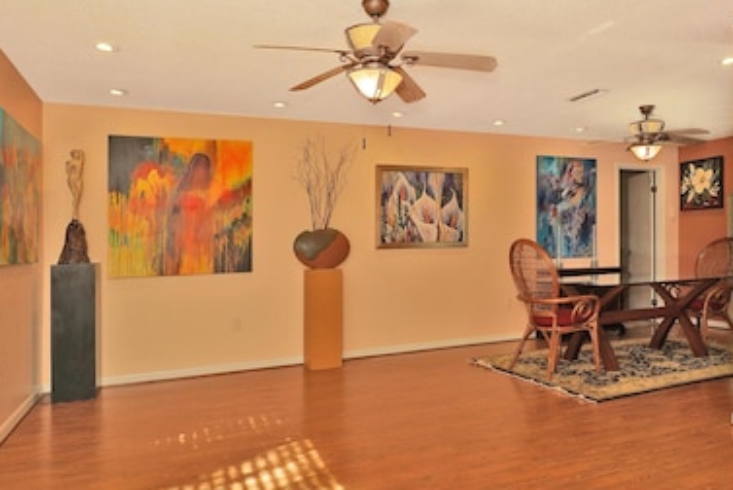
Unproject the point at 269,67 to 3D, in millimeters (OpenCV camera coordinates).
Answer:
(-639, -1199, 4108)

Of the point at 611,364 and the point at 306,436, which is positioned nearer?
the point at 306,436

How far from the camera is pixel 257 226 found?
18.5 feet

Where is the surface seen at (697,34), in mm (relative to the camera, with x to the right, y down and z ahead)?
(1996, -1274, 3401)

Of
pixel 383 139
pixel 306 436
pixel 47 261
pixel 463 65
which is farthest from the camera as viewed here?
pixel 383 139

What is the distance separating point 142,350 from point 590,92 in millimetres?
4415

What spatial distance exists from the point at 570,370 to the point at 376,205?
2.52 m

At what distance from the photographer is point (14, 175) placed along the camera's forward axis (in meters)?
3.88

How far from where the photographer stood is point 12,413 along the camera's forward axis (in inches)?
158

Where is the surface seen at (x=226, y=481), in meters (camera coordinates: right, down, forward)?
(-0.67, 1.16, 2.96)

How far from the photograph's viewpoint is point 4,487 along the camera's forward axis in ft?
9.84

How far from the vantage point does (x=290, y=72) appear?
424 cm

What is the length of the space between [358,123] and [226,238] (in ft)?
5.68

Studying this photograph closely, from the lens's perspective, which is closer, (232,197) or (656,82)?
(656,82)

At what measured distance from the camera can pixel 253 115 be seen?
5607 mm

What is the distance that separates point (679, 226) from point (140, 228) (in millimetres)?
6370

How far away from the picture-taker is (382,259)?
6.14 meters

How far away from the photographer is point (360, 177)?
19.8ft

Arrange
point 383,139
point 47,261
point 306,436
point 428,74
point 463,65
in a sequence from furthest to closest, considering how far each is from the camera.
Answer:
point 383,139, point 47,261, point 428,74, point 306,436, point 463,65

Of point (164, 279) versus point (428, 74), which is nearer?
point (428, 74)

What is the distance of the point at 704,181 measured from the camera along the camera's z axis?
7012 mm

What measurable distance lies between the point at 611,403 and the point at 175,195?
3.95 m

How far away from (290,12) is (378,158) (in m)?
2.98
